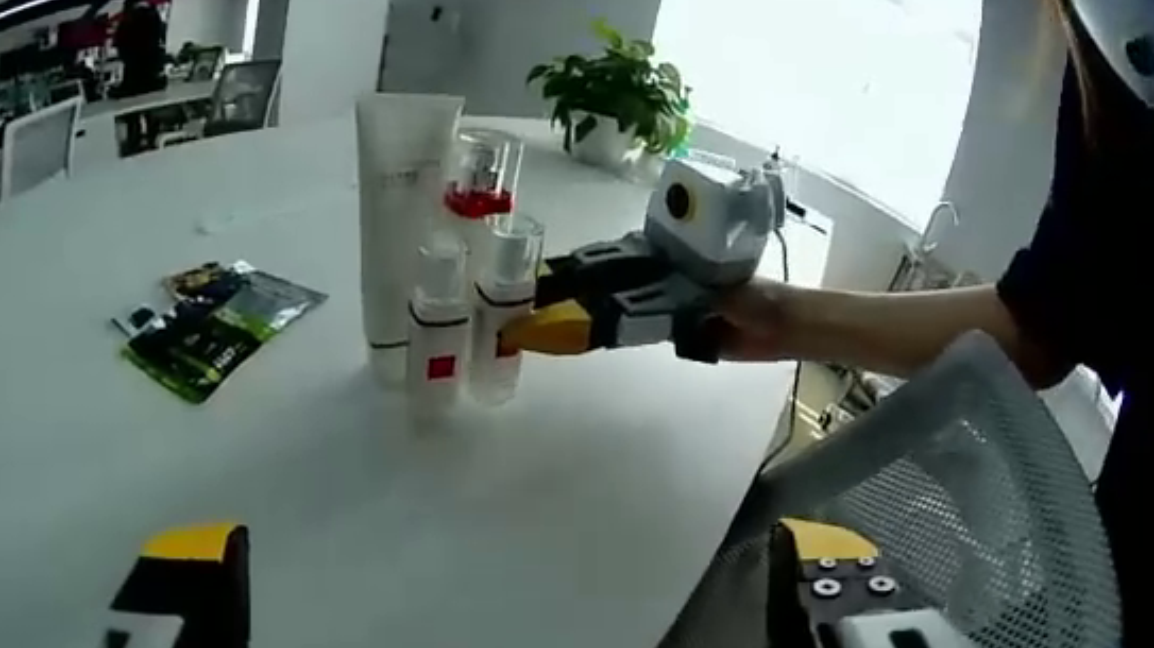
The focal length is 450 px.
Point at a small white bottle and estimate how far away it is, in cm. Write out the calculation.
Location: (513, 236)
Edge pixels: (475, 305), (526, 313)
Apparent span = √((526 − 475)² + (313 − 305)²) = 52 px
Physical span ≈ 2.8 cm
Distance = focal length × physical span / apparent span = 450 × 2.8 / 52 = 24.2 cm
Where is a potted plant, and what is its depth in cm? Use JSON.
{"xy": [617, 98], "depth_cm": 91.1}
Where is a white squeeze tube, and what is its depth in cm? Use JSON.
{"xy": [409, 130], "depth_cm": 21.5}
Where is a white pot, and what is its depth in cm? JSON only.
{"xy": [606, 147], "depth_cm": 98.3}
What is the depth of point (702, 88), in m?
2.087
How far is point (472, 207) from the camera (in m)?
0.257
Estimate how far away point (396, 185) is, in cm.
22.6
